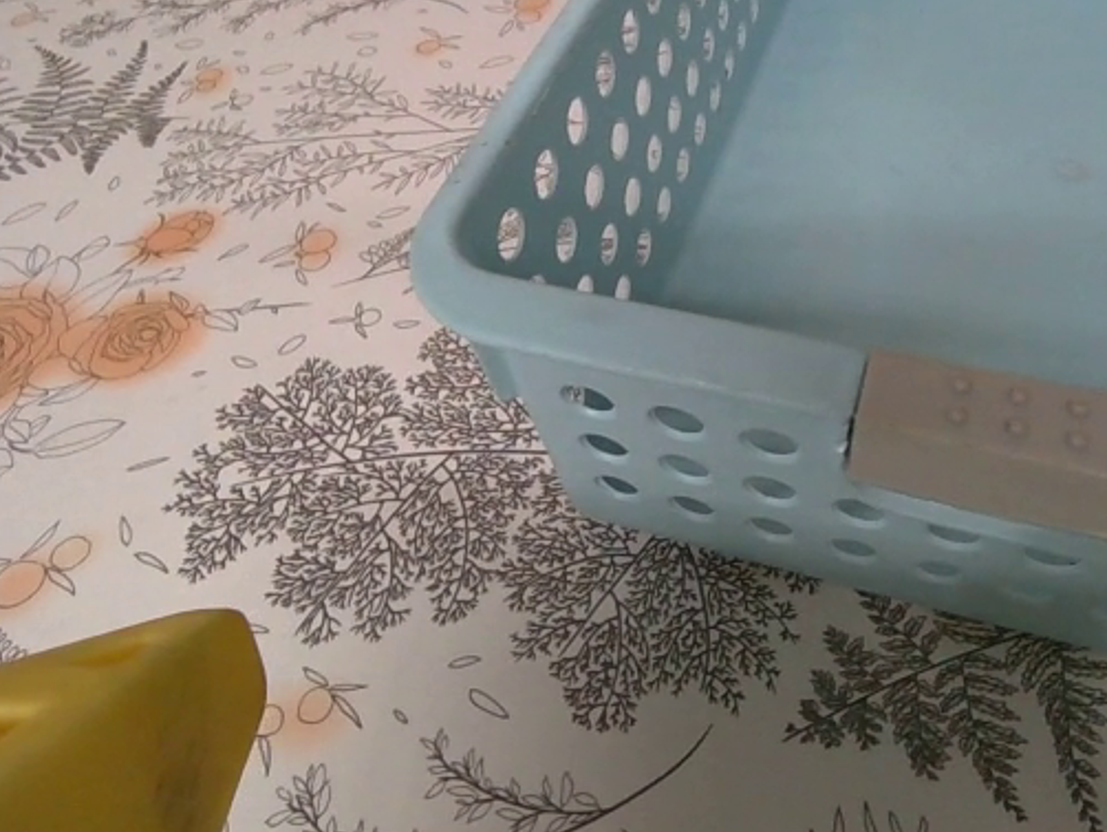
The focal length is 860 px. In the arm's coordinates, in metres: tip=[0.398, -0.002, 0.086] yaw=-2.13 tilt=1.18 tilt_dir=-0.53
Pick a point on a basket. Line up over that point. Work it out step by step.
Basket: pixel (695, 385)
Where the gripper would land: (718, 806)
Offset right in the image ≈ 0.001 m
Offset up in the image ≈ 0.027 m
Image right, in the arm's axes = (cos(yaw), sin(yaw)) = (cos(-2.13), sin(-2.13)) = (-0.531, -0.848)
Image up, in the arm's axes = (-sin(yaw), cos(yaw)) = (0.848, -0.531)
Move = offset right * image right + offset up * image up = 0.001 * (-0.531, -0.848) + 0.027 * (0.848, -0.531) = (0.022, -0.015) m
Target = tip + move = (0.398, -0.002) + (0.022, -0.015) = (0.420, -0.017) m
Distance to move = sqrt(0.022^2 + (-0.015)^2) = 0.027 m
Lined up to begin with (within 0.02 m)? 0.027 >= 0.02, so no
